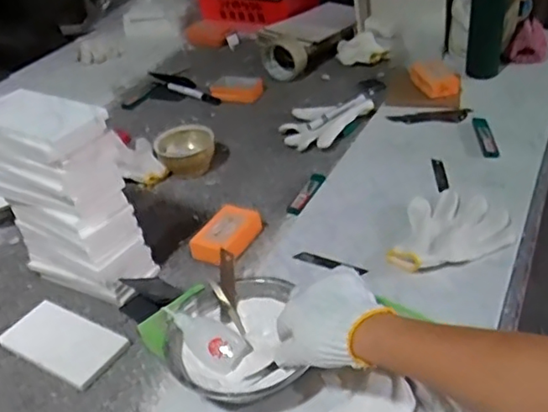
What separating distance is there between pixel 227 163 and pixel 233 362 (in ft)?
1.52

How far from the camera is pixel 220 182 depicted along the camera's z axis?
38.73 inches

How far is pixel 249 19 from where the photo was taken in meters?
1.52

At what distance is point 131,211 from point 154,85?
2.155ft

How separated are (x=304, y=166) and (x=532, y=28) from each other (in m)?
0.63

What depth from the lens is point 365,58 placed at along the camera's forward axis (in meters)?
1.32

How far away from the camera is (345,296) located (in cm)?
52.9

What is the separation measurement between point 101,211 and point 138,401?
222 millimetres

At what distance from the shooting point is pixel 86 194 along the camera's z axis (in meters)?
0.69

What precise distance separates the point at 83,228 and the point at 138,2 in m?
1.17

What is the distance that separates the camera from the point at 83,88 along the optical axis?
1.38 meters

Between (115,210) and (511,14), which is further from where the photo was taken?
(511,14)

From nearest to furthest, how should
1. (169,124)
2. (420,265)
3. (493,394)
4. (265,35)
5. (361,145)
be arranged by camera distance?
(493,394) < (420,265) < (361,145) < (169,124) < (265,35)

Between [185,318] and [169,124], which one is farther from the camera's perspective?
[169,124]

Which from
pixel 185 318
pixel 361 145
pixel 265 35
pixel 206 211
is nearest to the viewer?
pixel 185 318

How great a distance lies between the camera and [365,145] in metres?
1.03

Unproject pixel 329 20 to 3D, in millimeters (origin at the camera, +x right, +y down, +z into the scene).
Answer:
(127, -422, 1350)

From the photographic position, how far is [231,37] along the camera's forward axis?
1.50 m

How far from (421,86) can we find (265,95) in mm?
319

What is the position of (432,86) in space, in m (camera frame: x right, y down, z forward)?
(0.308, -0.233, 1.140)

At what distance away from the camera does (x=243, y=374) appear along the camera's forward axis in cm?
63.4

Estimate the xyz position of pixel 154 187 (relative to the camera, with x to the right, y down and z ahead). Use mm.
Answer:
(-197, -30, 1000)

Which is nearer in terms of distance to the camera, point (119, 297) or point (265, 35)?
point (119, 297)
